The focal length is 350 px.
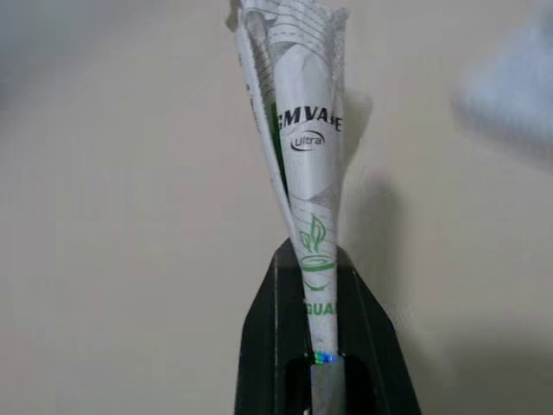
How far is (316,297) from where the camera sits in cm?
7.0

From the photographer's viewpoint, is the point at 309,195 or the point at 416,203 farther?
the point at 416,203

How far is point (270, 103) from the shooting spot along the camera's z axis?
0.093 meters

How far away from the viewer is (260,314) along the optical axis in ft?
0.235

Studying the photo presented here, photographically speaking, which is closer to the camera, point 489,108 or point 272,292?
point 272,292

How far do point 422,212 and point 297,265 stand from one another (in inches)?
4.00

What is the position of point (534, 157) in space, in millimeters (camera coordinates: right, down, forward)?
(113, -20, 152)

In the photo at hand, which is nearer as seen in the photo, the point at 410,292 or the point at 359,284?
the point at 359,284

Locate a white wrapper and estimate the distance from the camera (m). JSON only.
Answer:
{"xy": [298, 138], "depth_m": 0.082}

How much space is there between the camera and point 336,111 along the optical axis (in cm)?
8.9

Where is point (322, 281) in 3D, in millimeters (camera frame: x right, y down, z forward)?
(9, 16, 71)

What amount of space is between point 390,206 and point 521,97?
0.081m

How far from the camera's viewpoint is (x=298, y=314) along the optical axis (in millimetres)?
70

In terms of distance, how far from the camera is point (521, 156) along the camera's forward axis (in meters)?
0.155

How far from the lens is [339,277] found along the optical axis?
0.079 meters

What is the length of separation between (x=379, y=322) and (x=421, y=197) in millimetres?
111

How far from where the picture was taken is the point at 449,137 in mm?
180

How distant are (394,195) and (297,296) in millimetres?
116
